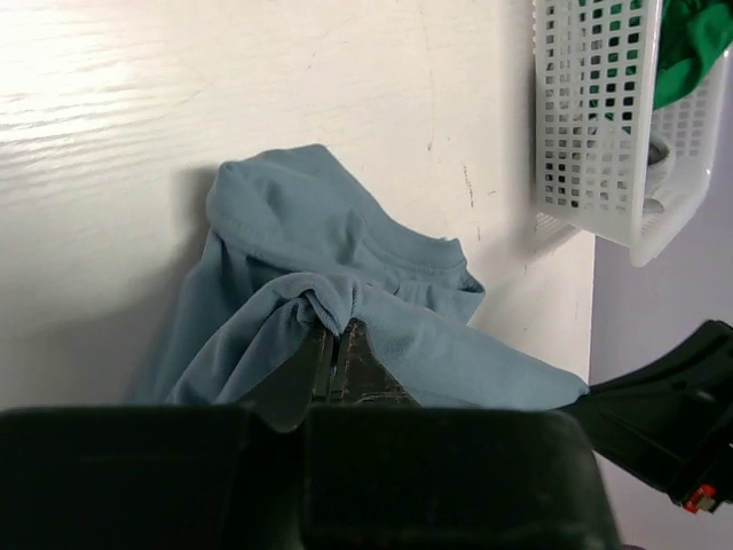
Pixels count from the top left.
Work out whether point 600,438 or point 583,345 is the more distant one.
Answer: Point 583,345.
Work out whether point 455,44 or point 133,36 is the more distant one.
Answer: Point 455,44.
Work out whether point 28,254 or point 340,67 is the more distant one.
Answer: Point 340,67.
Distance, point 133,36 to point 583,345 (centimeters)?
Answer: 63.7 cm.
distance from point 600,438 to point 455,44 (centimeters)?
Answer: 28.4 cm.
